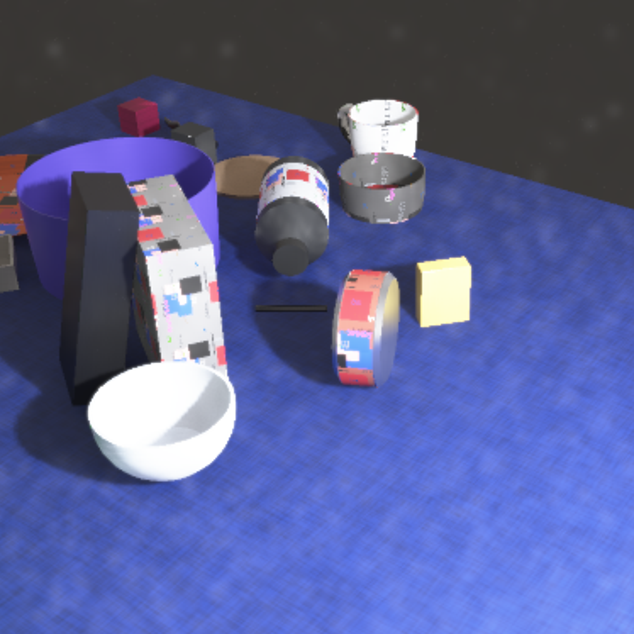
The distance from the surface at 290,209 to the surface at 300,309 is 9 cm.
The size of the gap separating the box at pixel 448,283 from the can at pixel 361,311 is 3 cm.
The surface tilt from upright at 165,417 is 43°.
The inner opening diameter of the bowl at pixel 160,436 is 9 cm.
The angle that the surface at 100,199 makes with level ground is 13°.
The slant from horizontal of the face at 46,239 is 87°.
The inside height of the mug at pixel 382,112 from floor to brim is 6 cm.
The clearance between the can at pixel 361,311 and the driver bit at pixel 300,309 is 6 cm.
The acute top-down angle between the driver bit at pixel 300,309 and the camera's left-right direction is 4°.
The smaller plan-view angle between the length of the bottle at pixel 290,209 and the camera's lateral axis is 89°.
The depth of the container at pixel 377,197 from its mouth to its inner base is 3 cm.
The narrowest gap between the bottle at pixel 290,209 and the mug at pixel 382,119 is 8 cm.
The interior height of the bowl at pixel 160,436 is 4 cm.
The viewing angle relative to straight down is 57°.
